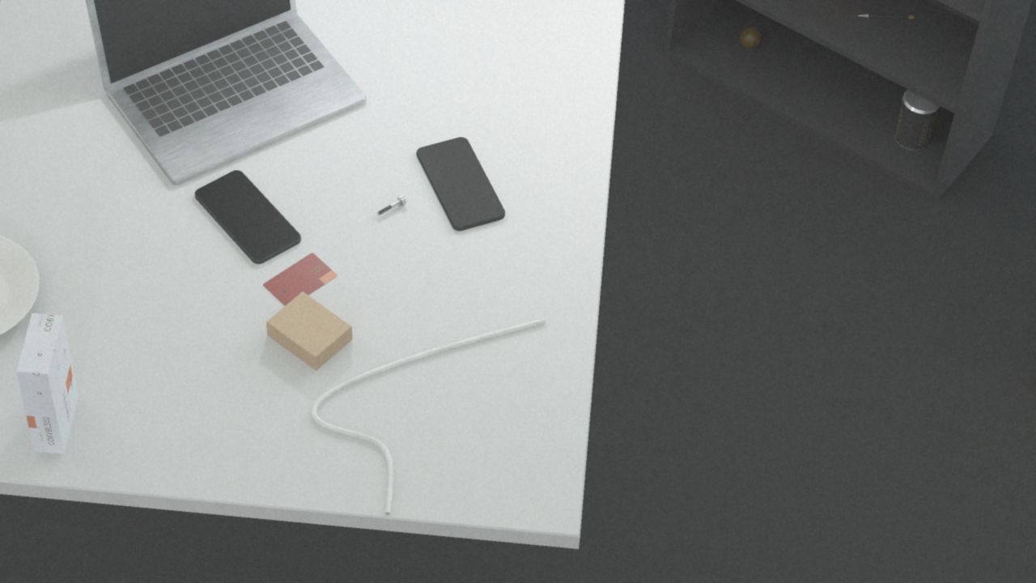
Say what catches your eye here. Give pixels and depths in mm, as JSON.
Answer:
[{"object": "phone", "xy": [460, 184], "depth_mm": 3042}, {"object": "bolt", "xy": [399, 201], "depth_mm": 3015}]

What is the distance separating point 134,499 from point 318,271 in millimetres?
414

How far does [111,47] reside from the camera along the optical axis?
10.110 feet

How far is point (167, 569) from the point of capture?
12.088ft

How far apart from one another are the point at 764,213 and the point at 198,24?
1449 millimetres

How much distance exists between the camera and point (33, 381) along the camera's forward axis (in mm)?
2629

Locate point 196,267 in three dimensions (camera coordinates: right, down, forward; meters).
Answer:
(-0.427, -0.032, 2.940)

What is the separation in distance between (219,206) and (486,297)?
390 mm

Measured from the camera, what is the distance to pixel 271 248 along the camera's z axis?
295.6 centimetres

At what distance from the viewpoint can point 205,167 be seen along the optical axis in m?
3.04

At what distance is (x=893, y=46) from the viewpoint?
418.7 cm

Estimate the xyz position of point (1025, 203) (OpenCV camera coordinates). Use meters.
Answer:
(0.982, -0.170, 4.279)

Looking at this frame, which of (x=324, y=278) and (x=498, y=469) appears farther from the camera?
(x=324, y=278)

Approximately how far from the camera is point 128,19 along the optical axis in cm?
306.9

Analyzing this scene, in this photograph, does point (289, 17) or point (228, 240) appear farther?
point (289, 17)

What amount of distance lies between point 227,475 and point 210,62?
0.71m

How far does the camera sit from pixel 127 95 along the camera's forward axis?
122.76 inches

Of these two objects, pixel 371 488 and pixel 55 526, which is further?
pixel 55 526
